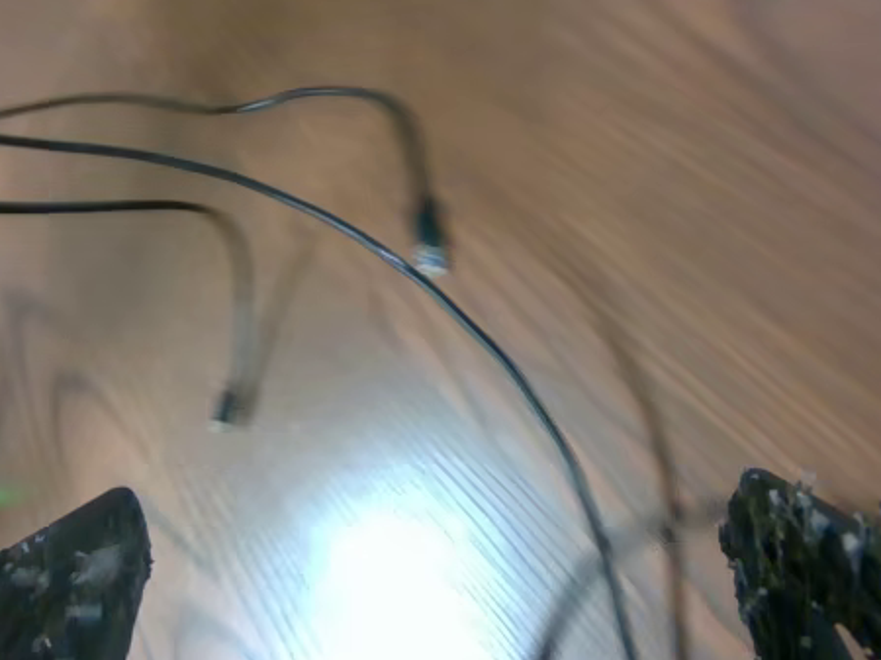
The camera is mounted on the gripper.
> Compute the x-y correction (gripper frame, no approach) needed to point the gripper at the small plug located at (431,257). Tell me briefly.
It's 5 millimeters right and 46 millimeters down.
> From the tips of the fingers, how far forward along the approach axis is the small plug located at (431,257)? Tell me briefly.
258 millimeters.
